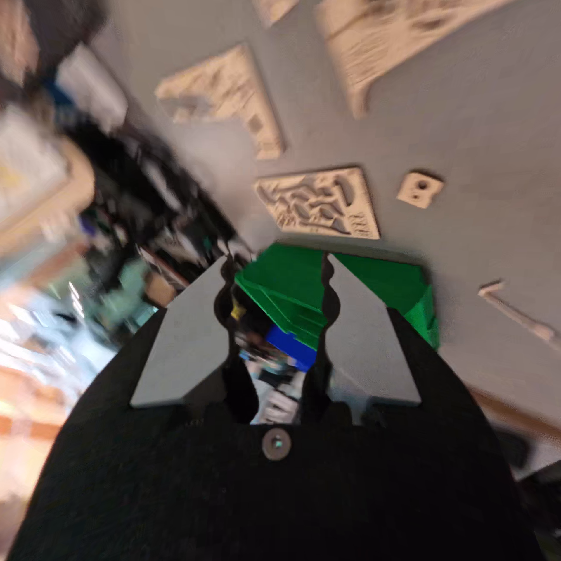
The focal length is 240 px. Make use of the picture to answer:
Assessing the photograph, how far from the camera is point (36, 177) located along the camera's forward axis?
13.02 inches

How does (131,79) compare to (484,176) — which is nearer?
(484,176)

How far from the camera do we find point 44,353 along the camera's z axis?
377.8cm

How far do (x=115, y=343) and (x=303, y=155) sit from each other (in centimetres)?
453.0

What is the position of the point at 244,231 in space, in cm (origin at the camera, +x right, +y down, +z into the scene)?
(-7.7, -10.3, 49.7)

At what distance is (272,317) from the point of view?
0.508 meters

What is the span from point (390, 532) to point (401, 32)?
0.206 meters

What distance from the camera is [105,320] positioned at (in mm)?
3494

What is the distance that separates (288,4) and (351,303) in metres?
0.191

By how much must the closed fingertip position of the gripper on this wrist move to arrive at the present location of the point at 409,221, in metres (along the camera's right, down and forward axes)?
(0.125, -0.043, 0.077)

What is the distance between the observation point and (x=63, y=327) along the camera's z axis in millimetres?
3782

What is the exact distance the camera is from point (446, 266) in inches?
9.63

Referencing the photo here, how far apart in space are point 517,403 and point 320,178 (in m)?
0.461

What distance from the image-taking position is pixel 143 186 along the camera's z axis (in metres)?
1.292

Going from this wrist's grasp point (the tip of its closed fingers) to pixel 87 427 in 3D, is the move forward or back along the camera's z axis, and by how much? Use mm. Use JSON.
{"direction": "back", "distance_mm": 97}

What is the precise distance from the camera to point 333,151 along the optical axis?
217 mm

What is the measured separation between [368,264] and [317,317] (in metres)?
0.253

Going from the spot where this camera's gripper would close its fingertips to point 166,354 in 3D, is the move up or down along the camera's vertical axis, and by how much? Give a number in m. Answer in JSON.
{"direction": "down", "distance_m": 0.038}

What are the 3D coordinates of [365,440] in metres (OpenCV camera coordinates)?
(0.018, 0.034, 0.050)

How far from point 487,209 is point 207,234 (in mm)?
456

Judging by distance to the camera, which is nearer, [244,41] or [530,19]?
[530,19]

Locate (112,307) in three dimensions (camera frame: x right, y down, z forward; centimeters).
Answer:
(-233.5, 37.1, 326.8)

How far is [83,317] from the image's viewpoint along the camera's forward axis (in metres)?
3.602

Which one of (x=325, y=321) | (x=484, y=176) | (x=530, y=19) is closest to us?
(x=530, y=19)

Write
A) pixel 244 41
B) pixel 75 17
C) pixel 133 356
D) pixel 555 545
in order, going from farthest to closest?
pixel 555 545 → pixel 75 17 → pixel 244 41 → pixel 133 356

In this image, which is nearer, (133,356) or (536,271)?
(133,356)

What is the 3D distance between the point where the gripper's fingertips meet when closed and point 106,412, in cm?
11.4
